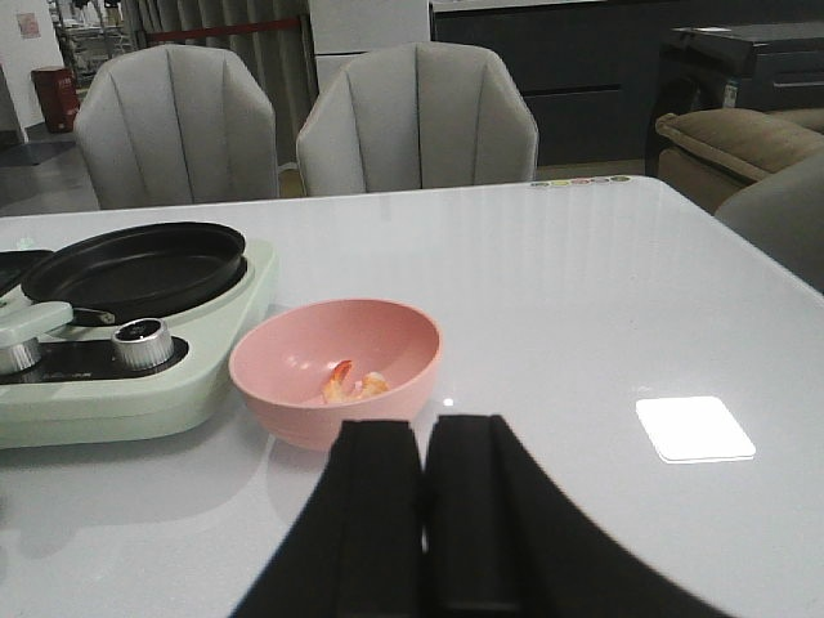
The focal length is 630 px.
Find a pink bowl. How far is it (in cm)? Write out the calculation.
Location: (281, 366)
Edges: (246, 401), (438, 333)
Span in the image = √((438 − 246)² + (401 − 333)²) = 204 px
Physical span ≈ 12.7 cm
Depth = focal length × physical span / span in the image = 630 × 12.7 / 204 = 39.2 cm
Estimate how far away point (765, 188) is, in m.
0.687
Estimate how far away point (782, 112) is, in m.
1.586
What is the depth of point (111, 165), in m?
1.609
